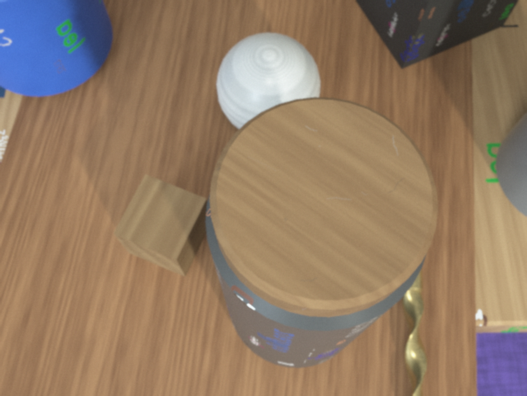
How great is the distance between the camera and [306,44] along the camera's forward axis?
352mm

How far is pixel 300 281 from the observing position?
14.5cm

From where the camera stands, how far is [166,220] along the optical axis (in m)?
0.273

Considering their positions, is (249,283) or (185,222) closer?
(249,283)

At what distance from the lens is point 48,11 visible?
0.277m

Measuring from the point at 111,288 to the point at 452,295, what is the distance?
18.0cm

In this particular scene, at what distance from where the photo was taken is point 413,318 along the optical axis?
0.280 metres

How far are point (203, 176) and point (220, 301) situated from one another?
0.238ft

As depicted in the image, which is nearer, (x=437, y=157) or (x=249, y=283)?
(x=249, y=283)

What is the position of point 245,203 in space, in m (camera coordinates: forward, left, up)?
(0.153, 0.005, -0.001)

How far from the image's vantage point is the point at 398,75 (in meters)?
0.344

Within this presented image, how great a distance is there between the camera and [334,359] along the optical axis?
0.282 meters

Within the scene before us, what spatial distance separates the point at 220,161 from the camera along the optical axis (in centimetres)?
15.9

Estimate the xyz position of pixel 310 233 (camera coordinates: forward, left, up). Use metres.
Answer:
(0.150, -0.013, -0.009)

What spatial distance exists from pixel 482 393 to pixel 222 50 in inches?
36.19

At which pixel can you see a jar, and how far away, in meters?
(317,225), 0.151 meters

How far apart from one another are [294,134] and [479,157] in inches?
7.88

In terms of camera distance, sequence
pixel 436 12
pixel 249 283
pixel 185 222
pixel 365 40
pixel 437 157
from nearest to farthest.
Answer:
pixel 249 283, pixel 185 222, pixel 436 12, pixel 437 157, pixel 365 40
